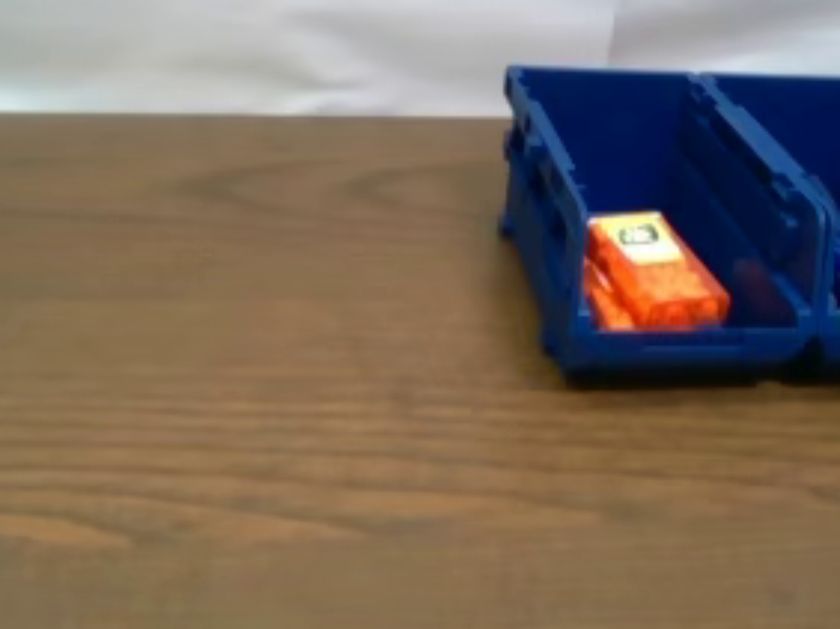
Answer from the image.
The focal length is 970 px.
Suppose you stand behind the camera facing the same way. Which shoulder, left or right, is the orange candy at pixel column 653, row 275 farther from?
Left.
If the camera had to dodge the orange candy at pixel column 653, row 275, which way should it dodge, right or left?
Left.
